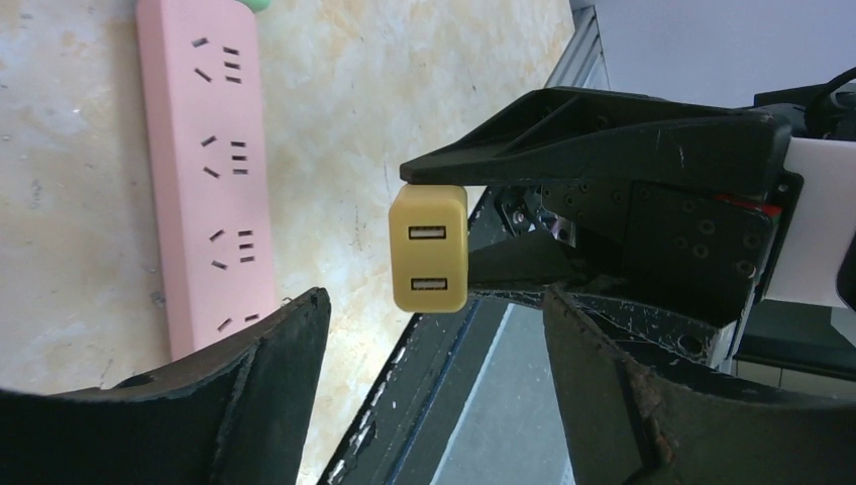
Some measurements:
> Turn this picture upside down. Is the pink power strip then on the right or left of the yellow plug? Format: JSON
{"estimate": "right"}
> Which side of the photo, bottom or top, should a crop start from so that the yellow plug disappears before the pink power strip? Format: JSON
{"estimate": "bottom"}
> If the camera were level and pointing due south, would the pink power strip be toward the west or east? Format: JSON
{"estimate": "east"}
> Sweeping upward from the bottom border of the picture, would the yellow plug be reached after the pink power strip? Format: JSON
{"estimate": "no"}
